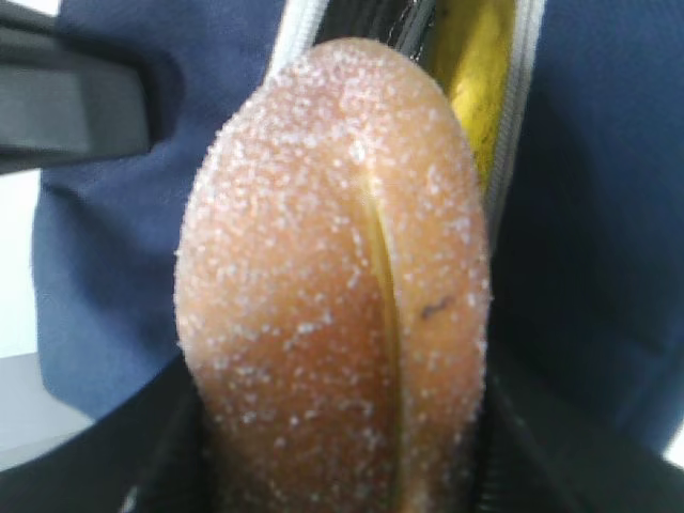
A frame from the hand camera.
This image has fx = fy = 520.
**How long would a straight line from the bread @ (310, 257) to the spot at pixel (482, 83) be?**
0.083m

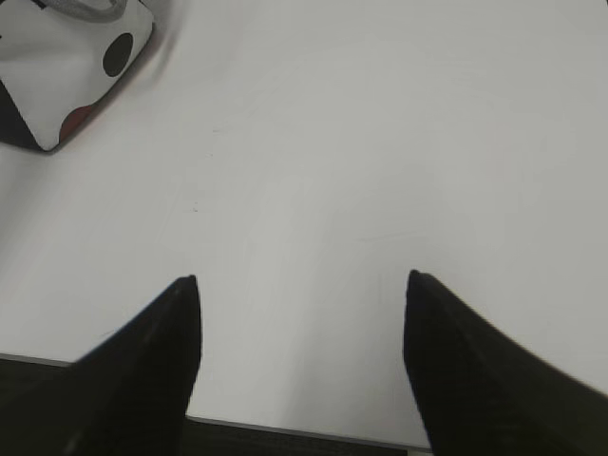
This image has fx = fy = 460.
**How long would a straight line from the white panel @ (66, 66) to the spot at pixel (457, 220) be?**
0.378m

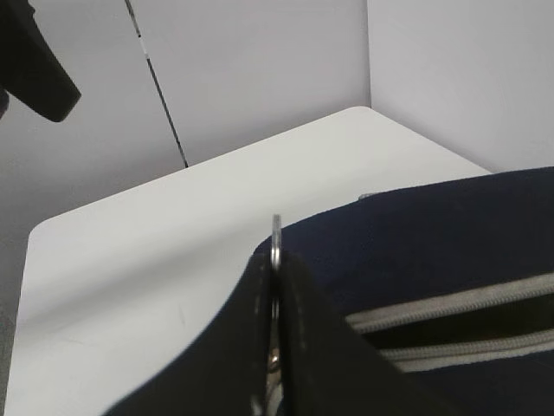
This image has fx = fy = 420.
**How long would a straight line from the spot at pixel (467, 49) to the spot at pixel (121, 176) be?**
0.612m

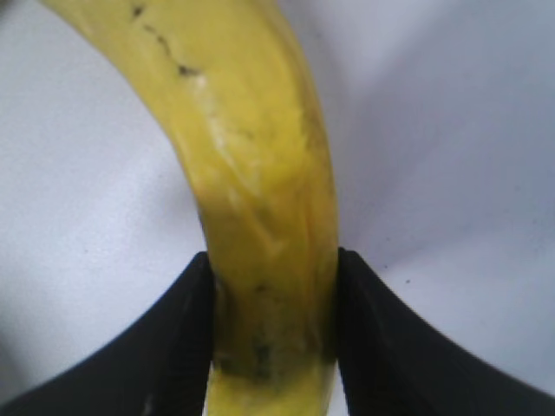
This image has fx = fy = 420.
**How long would a straight line from the spot at pixel (468, 239) to the banana @ (252, 156) be?**
0.080m

